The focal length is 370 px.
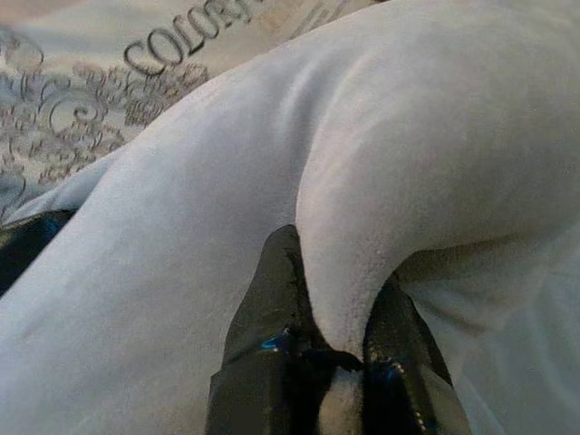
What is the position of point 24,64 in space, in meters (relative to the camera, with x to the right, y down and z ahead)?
(-0.298, -0.168, 0.411)

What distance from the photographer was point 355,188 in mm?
69

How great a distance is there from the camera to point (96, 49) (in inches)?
18.07

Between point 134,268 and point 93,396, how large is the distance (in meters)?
0.030

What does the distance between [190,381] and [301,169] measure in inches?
2.33

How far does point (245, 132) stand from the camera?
0.353ft

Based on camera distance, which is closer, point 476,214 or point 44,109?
point 476,214

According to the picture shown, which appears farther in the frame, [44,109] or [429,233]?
[44,109]

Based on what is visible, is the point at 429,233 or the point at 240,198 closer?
the point at 429,233

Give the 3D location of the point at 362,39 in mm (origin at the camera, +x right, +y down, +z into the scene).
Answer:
(23, -54, 112)

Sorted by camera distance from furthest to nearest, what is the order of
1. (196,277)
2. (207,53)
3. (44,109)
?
1. (207,53)
2. (44,109)
3. (196,277)

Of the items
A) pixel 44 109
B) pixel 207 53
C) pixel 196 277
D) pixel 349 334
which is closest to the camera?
pixel 349 334

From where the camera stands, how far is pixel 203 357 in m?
0.085

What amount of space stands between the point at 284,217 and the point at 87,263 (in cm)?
5.5

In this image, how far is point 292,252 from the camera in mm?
69

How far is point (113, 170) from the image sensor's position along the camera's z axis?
11.9cm

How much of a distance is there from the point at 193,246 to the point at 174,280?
10mm

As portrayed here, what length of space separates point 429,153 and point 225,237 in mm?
56

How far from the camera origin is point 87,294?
0.093m

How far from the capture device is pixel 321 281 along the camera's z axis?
6.4cm

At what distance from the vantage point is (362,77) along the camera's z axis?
97 millimetres

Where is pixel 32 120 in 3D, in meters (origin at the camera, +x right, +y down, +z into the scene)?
(-0.280, -0.101, 0.396)

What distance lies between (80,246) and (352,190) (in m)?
0.081
